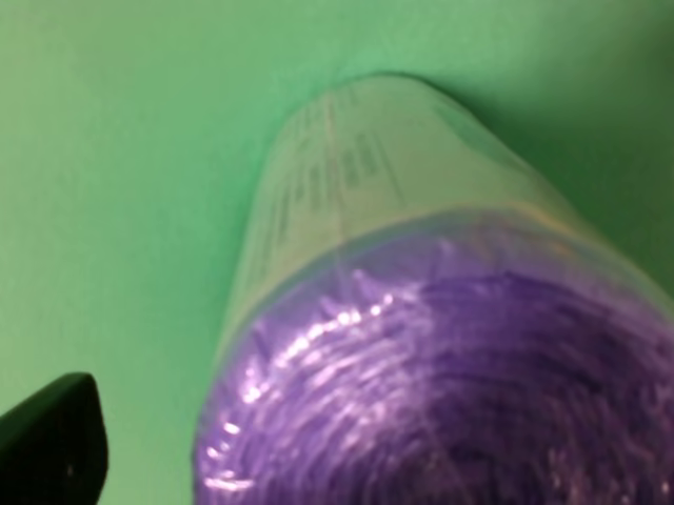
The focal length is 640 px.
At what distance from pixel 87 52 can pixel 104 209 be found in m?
0.04

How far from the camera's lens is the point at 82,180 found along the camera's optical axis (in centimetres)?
18.0

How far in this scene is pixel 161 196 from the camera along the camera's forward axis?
0.18 meters

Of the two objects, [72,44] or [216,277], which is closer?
[72,44]

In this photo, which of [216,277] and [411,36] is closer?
[411,36]

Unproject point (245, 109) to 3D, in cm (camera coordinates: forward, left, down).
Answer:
(17.5, 2.4, -3.8)

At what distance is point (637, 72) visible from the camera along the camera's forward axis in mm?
177

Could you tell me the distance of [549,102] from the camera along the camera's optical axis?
0.18 metres

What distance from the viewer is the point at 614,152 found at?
0.18 m

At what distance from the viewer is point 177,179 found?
0.593 feet

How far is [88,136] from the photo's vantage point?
0.18 meters

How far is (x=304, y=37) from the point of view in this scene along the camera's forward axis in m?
0.17

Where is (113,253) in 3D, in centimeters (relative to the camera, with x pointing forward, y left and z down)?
(18.8, 6.5, 0.1)

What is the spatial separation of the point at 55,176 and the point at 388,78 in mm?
95

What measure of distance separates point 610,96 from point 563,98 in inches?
0.51

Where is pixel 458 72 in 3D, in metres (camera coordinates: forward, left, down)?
(0.174, -0.033, -0.048)

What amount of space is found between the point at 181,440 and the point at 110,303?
0.05 metres

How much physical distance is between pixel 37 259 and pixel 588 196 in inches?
6.35

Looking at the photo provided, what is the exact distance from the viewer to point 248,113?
175mm

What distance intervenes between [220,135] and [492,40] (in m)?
0.08
